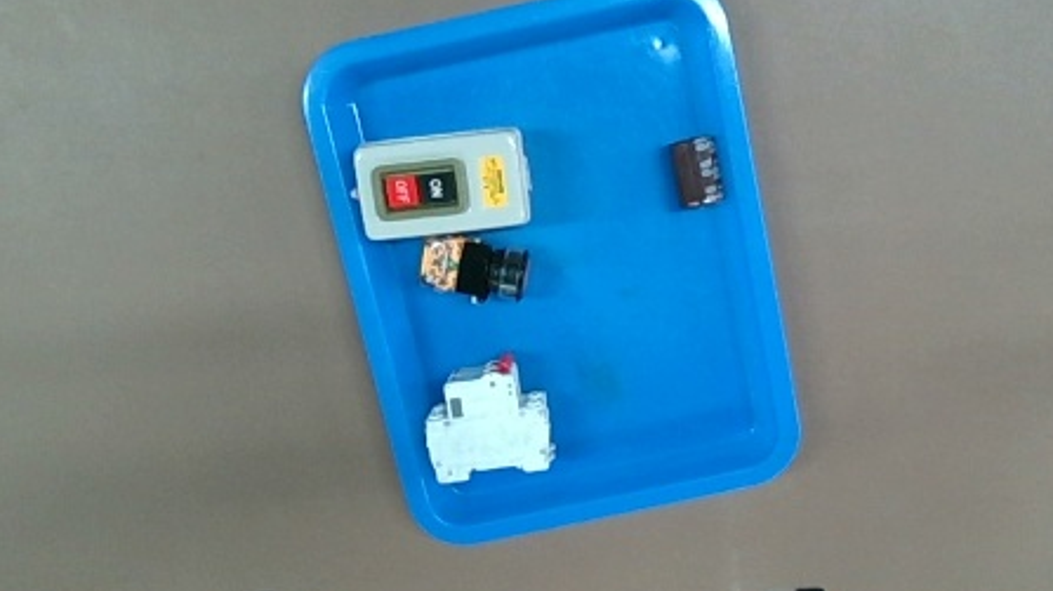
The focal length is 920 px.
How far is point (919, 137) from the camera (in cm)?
59.6
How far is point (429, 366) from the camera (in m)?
0.615
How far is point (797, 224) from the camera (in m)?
0.605
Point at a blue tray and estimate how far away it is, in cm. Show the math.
Pixel: (644, 323)
Opposite edges: (504, 10), (611, 514)
Span in the image = sqrt((611 - 504)**2 + (514 - 10)**2) = 515 px
Actual span ~ 33.0 cm
Distance = focal length * actual span / span in the image = 920 * 33.0 / 515 = 59.0 cm
